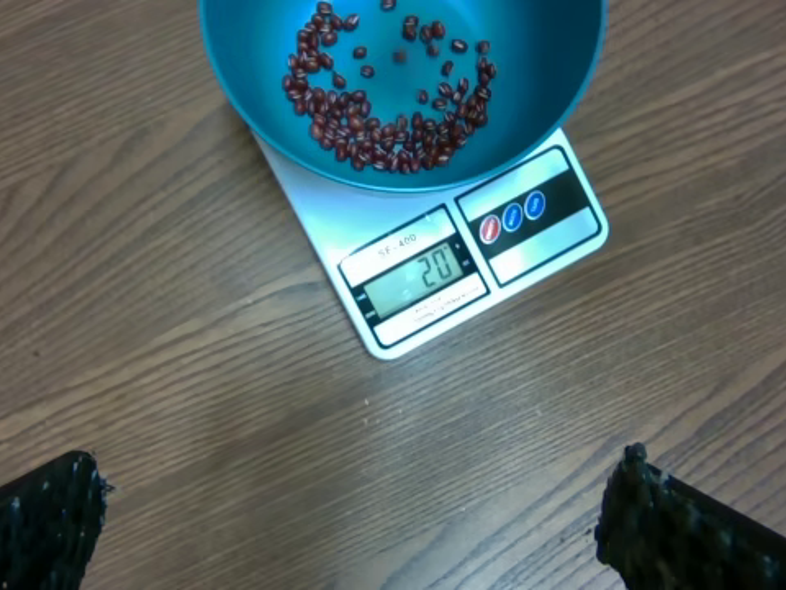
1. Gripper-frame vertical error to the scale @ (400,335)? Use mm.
down 74 millimeters
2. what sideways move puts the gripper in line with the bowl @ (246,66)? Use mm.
left 54 millimeters
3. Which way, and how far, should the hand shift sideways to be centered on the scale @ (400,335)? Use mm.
right 21 millimeters
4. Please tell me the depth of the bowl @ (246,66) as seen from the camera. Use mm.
around 248 millimeters
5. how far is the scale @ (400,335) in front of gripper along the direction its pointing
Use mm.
around 180 millimeters
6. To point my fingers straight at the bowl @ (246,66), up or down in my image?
up
